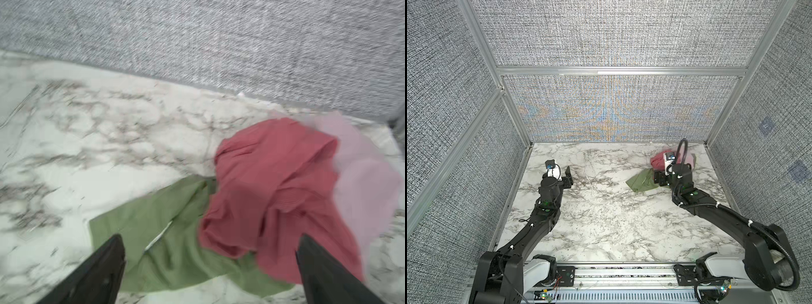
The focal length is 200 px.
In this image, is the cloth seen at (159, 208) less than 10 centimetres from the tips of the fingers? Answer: no
